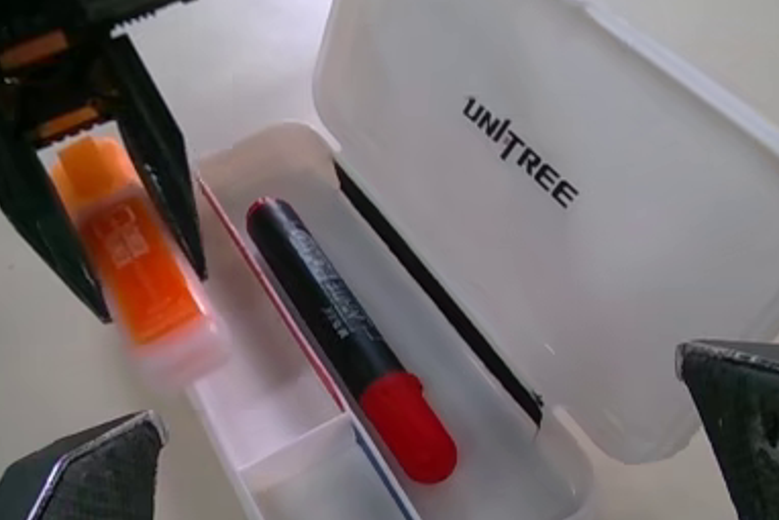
The real-world width of the orange marker at <166, 317> is close to 2.3 centimeters.
The orange marker at <166, 317> is at a depth of 21.3 centimeters.
